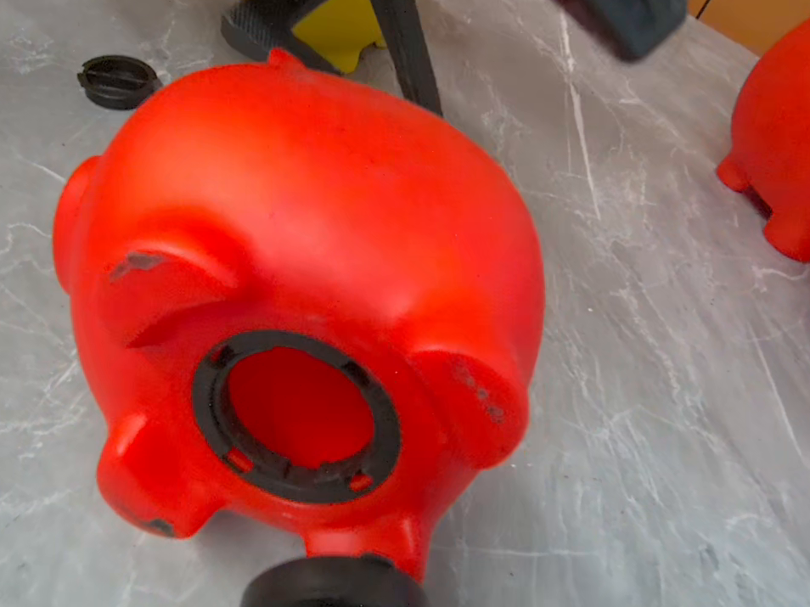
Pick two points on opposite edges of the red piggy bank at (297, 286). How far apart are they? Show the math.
Actual span ~ 8.5 cm
Edges: (257, 519), (333, 77)
Span in pixels = sqrt((333 - 257)**2 + (519 - 77)**2) = 448 px
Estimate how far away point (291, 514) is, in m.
0.120
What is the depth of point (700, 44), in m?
0.465
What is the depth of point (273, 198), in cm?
9.1
